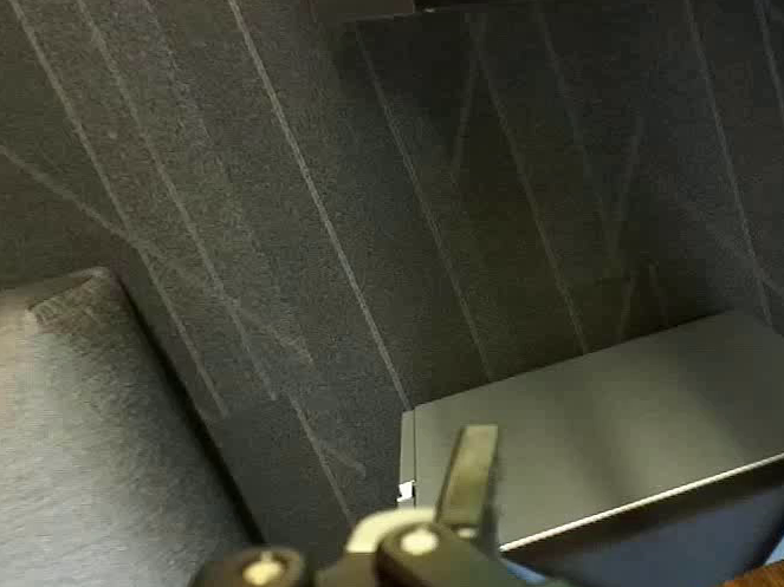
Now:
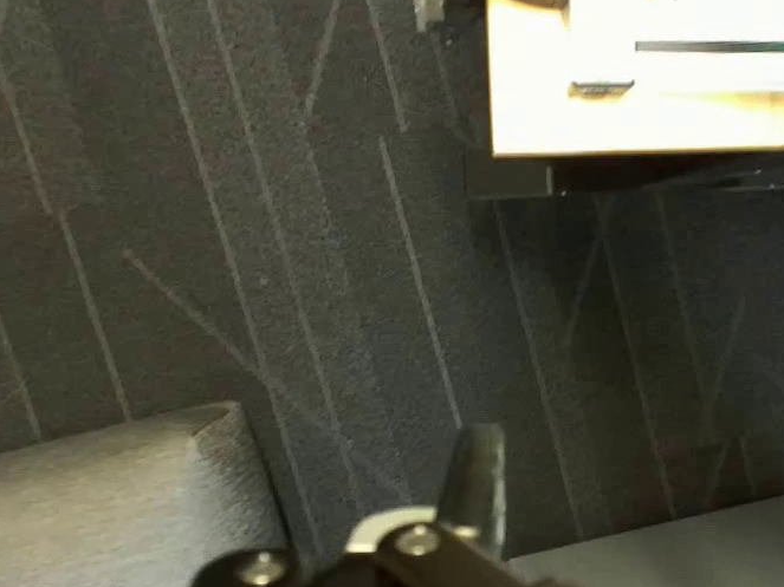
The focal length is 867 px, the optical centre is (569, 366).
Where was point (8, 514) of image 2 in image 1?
out of view
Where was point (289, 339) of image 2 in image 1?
[152, 197]
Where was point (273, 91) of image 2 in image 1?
out of view
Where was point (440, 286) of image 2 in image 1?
[308, 126]
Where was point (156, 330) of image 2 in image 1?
[6, 197]
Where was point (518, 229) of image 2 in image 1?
[386, 56]
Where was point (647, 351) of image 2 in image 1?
[541, 181]
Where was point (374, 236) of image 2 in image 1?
[227, 75]
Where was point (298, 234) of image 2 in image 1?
[142, 79]
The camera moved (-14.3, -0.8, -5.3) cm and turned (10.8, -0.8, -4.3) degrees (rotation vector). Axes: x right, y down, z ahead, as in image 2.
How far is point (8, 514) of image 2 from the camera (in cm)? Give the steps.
In image 1: out of view, so can't triangulate
Depth by eye ≈ 97.9 cm
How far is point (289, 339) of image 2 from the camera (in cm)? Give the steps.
In image 1: (152, 197)
Lens distortion: small
Corrected for the turn = (152, 197) rotated by (-10.8, 0.8, 4.3) degrees = (183, 334)
Disparity in x = 183 - 289 = -106 px
Pixels from centre = 183 - 569 = -386 px
Depth = (focal length · move right - pixels from centre · move ahead) / disparity = (867 · (-14.3) - (-386) · (-5.3)) / (-106) = (-12398.1 - 2045.8) / (-106) = -14443.9 / (-106) = 136.3 cm
